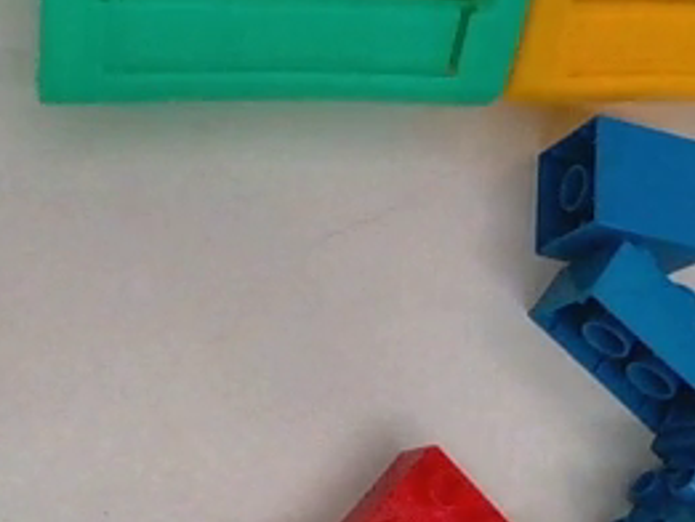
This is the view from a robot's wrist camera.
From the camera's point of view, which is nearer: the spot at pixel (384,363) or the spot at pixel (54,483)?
the spot at pixel (54,483)
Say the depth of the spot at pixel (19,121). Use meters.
0.262 meters
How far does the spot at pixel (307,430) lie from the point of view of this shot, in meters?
0.268 meters
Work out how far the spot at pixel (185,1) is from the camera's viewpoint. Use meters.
0.236 meters
